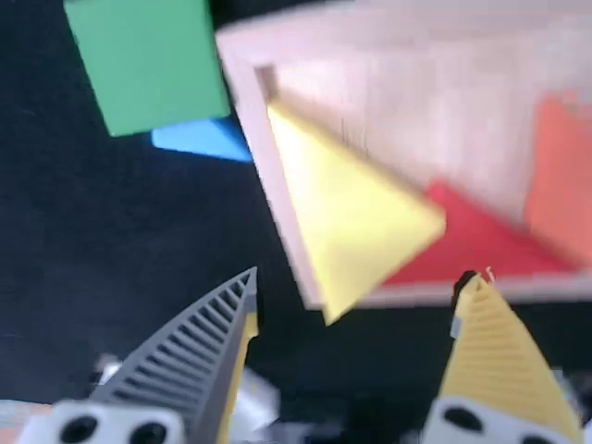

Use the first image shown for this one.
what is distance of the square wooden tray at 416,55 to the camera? 0.115 metres.
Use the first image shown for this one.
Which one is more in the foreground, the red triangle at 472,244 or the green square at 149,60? The green square.
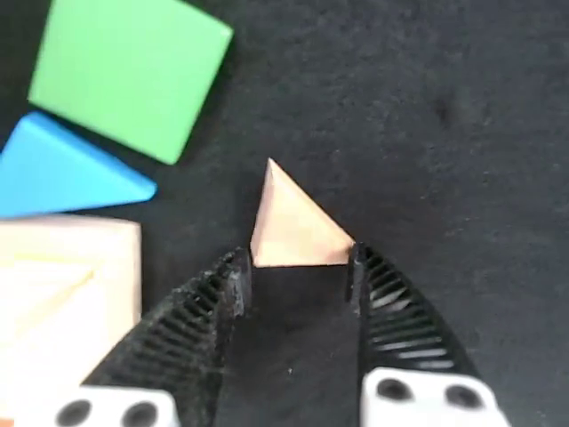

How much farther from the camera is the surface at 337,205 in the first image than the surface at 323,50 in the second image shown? 0.034 metres.
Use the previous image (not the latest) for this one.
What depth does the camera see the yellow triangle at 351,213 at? 0.146 metres.
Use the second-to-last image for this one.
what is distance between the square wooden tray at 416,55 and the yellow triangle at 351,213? 0.054 metres.
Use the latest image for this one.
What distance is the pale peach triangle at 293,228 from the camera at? 0.122 metres.
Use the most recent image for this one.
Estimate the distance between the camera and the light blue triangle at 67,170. 0.108 metres.
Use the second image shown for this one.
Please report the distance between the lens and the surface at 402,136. 0.123 metres.
